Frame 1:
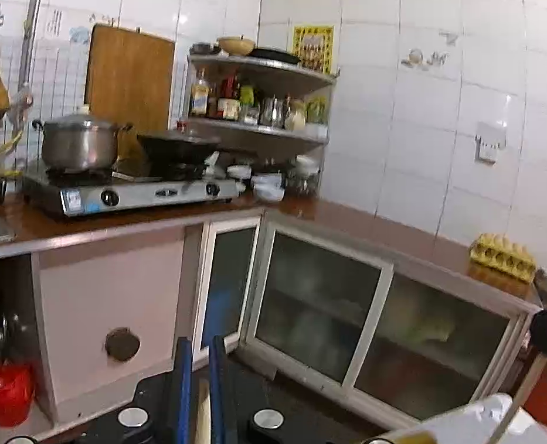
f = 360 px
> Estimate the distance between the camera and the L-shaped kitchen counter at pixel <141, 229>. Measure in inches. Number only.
37.1
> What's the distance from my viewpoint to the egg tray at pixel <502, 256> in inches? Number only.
47.1
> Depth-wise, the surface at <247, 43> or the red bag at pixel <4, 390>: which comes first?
red bag at pixel <4, 390>
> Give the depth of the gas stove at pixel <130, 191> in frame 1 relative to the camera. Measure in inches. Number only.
38.0
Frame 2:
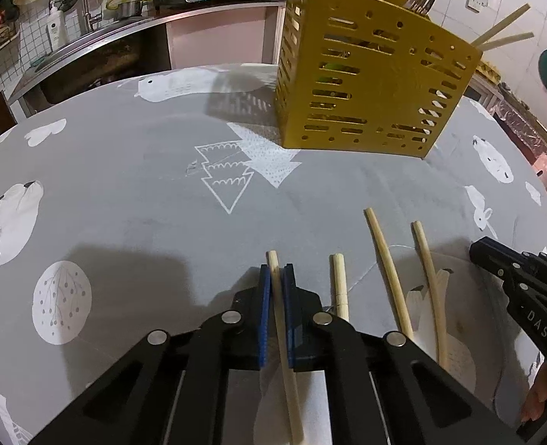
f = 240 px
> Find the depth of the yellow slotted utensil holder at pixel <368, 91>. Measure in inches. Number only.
5.5
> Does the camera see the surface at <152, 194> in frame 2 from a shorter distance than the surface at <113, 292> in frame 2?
No
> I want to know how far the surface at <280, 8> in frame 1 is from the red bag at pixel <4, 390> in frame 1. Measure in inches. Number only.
88.4
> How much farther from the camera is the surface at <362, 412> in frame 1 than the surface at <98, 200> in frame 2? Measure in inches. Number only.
43.5
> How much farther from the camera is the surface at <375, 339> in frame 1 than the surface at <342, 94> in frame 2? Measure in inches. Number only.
43.3
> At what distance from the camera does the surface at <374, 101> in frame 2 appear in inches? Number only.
5.7
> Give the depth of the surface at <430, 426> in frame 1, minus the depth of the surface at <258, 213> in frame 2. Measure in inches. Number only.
8.6
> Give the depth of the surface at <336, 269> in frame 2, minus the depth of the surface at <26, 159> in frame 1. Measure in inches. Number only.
-37.5
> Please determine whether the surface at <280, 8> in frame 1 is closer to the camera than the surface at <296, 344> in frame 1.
No
